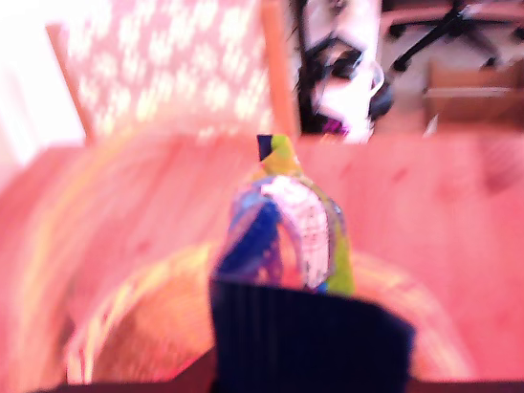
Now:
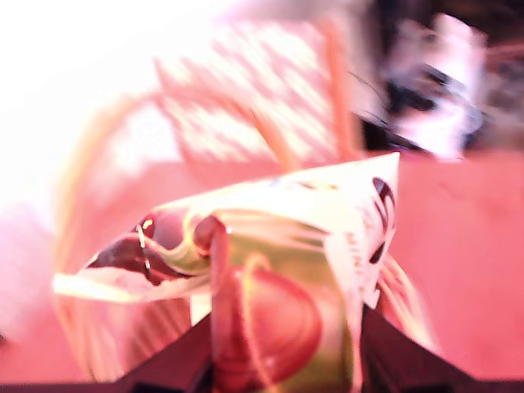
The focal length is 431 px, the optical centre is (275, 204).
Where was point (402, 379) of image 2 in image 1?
on the gripper
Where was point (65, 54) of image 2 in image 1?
out of view
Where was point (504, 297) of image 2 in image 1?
[468, 293]
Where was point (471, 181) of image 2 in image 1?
[416, 167]
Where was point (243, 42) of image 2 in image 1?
[161, 8]
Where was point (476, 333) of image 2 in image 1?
[449, 335]
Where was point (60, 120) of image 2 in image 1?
out of view
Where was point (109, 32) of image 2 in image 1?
out of view
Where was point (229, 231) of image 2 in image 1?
moved
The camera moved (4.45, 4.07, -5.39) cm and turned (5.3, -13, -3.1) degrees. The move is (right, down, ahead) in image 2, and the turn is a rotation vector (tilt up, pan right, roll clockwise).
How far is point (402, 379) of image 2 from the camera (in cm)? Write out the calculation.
In image 1: it moves with the camera, so can't triangulate
Depth by eye ≈ 7.9 cm
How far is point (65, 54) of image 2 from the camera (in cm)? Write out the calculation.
In image 1: out of view, so can't triangulate
Depth by eye ≈ 64.6 cm
